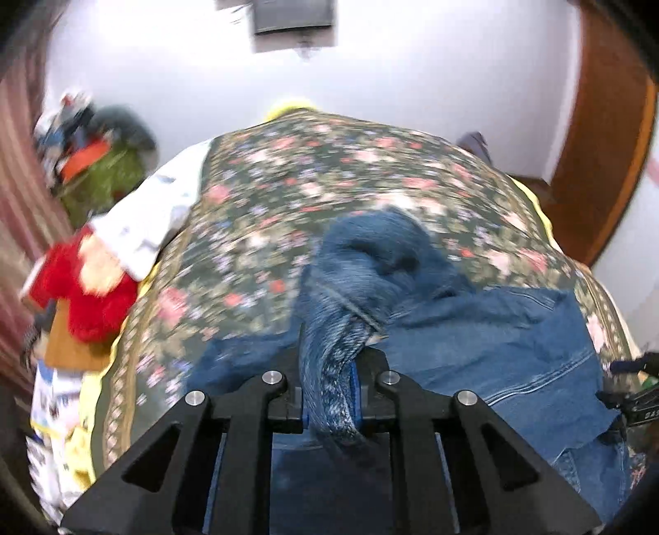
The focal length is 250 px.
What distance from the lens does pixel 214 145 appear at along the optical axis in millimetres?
599

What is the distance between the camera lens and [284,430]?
63 millimetres

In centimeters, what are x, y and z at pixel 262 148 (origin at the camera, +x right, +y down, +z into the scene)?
(-16.7, -29.1, 56.4)

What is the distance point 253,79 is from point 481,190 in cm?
125.5

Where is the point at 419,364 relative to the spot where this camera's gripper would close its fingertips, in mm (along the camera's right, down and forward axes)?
(96, 72, 115)

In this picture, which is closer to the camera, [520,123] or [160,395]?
[160,395]

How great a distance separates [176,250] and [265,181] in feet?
0.758

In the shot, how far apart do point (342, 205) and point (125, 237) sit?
43.4cm

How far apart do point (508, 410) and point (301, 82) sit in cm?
149.2

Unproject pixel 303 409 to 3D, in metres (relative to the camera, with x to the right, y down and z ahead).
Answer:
(-0.008, 0.042, 0.066)

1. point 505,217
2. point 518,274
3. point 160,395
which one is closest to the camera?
point 160,395

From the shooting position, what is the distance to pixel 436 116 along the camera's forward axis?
1275 millimetres

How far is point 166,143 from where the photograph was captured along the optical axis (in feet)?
3.869

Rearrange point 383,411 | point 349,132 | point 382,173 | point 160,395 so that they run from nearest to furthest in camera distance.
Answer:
point 383,411
point 160,395
point 382,173
point 349,132

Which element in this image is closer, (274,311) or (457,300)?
(457,300)

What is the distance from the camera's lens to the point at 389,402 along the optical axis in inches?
2.63

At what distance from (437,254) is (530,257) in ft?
0.558

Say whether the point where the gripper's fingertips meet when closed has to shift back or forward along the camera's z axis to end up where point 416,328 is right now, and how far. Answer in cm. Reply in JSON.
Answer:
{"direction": "forward", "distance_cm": 14.4}

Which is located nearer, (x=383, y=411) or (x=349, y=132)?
(x=383, y=411)

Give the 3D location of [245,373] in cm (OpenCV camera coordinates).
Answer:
(-8.6, 11.0, 23.2)

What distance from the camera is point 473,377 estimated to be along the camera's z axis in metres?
0.212

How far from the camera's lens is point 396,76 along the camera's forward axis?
3.581ft

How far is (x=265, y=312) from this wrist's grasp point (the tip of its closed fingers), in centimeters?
21.2

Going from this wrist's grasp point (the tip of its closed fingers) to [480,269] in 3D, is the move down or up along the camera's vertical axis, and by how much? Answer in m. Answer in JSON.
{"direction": "up", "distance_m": 0.030}

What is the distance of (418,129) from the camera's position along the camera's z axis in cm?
134.5

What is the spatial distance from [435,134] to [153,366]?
173.9 centimetres

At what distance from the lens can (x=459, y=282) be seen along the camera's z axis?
0.272 meters
